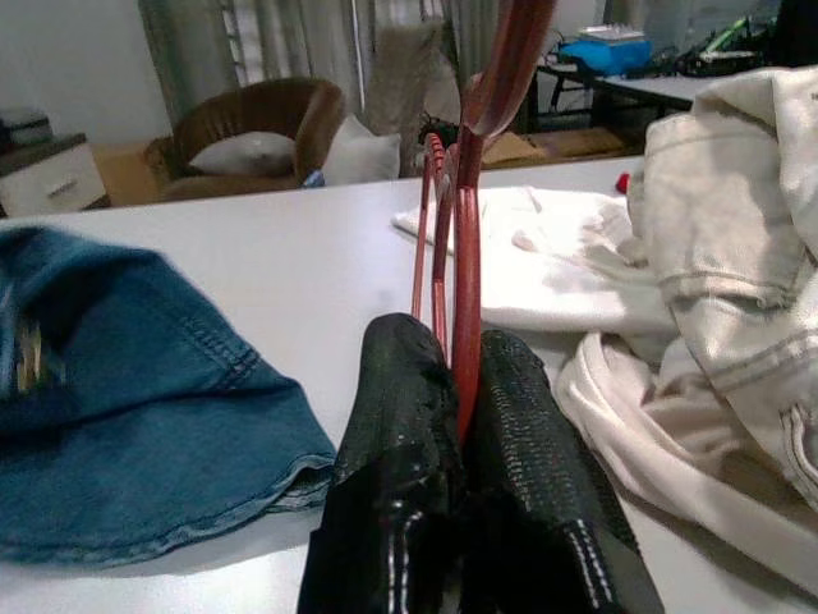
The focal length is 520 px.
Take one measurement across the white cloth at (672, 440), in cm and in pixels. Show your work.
True span ≈ 13.3 cm
Opposite edges: (590, 334), (772, 570)
Span in the image = √((772 - 590)² + (570 - 334)²) = 298 px
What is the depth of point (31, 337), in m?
0.23
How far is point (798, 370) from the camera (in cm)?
15.9
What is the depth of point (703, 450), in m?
0.21
